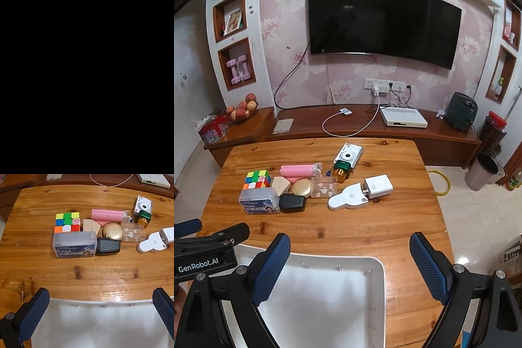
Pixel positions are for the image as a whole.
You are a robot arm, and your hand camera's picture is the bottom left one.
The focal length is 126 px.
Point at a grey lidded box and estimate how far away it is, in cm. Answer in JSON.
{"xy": [74, 244], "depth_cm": 23.5}
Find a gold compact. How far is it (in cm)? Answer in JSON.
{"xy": [113, 233], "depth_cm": 30.3}
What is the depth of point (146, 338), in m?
0.228
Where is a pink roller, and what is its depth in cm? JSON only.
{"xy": [106, 215], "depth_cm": 30.1}
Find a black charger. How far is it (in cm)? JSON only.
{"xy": [108, 246], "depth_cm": 28.1}
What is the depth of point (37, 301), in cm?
8.4
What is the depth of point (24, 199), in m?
0.339
